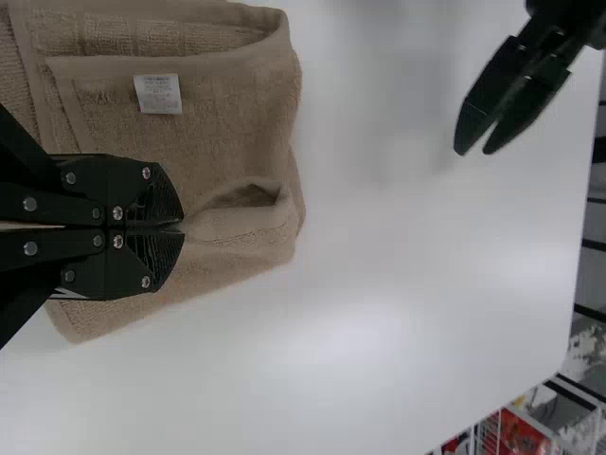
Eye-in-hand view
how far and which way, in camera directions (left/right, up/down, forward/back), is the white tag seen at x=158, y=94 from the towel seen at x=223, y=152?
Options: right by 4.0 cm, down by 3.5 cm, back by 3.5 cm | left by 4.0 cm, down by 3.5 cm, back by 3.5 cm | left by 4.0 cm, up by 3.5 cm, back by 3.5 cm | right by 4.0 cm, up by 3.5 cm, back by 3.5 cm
left by 4.0 cm, up by 3.5 cm, back by 3.5 cm
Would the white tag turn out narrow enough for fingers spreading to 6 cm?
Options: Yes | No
Yes
